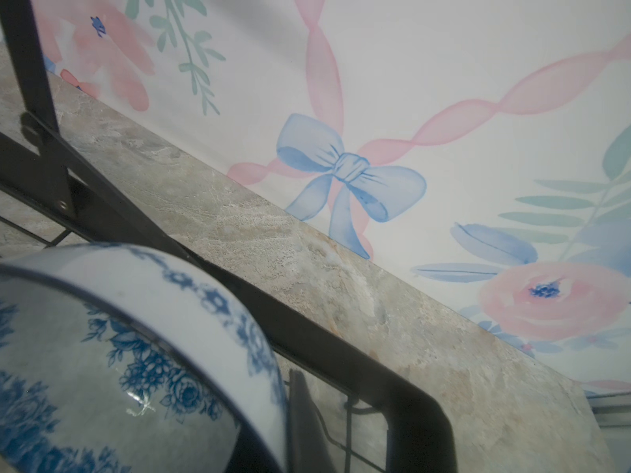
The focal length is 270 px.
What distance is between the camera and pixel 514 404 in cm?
33.3

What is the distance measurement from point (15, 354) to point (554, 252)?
0.391 m

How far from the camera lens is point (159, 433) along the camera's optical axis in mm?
111

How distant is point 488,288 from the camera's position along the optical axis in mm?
334

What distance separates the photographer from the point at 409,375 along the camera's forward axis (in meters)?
0.269

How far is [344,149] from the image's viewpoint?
24.5 centimetres

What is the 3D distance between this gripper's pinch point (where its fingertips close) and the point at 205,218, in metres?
0.173

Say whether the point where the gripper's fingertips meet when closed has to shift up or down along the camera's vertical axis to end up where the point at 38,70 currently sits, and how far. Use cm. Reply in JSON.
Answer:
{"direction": "up", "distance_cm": 10.4}

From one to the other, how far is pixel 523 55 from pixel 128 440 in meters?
0.297

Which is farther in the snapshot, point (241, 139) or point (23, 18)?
point (241, 139)

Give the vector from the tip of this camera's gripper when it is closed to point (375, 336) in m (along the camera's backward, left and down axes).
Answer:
(-0.177, -0.071, 0.041)

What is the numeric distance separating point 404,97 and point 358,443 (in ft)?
0.812

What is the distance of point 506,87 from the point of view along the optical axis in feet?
0.660

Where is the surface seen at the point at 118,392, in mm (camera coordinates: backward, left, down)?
(-108, 89, 66)

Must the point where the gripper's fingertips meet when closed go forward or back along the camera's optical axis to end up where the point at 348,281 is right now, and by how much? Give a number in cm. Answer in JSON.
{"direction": "forward", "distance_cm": 19.3}

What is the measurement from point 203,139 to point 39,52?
0.181 m

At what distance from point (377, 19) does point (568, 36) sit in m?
0.110

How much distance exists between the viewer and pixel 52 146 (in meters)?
0.095

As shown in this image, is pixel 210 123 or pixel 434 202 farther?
pixel 434 202

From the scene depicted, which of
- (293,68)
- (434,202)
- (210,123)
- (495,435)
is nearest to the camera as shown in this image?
(293,68)

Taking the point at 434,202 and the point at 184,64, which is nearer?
the point at 184,64

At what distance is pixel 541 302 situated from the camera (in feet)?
1.103

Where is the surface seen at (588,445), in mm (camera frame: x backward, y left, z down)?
(-370, -323, 235)

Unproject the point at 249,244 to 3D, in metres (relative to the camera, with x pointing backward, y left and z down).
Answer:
(-0.240, 0.063, 0.007)

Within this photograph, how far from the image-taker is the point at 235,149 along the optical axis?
10.02 inches

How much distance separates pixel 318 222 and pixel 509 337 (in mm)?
299

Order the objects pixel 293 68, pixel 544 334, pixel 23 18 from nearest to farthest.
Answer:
pixel 23 18
pixel 293 68
pixel 544 334
